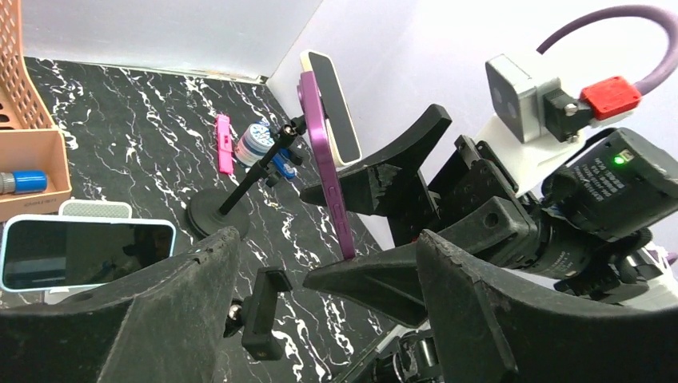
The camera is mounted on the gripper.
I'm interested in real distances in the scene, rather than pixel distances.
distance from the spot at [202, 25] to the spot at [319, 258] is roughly 556 mm
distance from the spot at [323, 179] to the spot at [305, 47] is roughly 873 mm
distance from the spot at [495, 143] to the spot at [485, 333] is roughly 166 mm
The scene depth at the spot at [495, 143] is 219 mm.
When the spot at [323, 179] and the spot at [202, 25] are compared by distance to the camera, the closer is the spot at [323, 179].
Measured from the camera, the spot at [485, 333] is 83 mm away.
